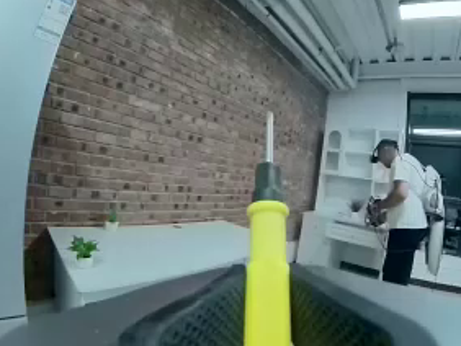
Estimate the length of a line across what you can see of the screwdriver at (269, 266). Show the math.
Real size ~ 1.8 cm
Edges: (247, 266), (288, 266)
Size in pixels = 288 - 247 = 41 px
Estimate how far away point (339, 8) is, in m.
2.191
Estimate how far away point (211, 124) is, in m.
1.720
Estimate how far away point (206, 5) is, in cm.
157.2
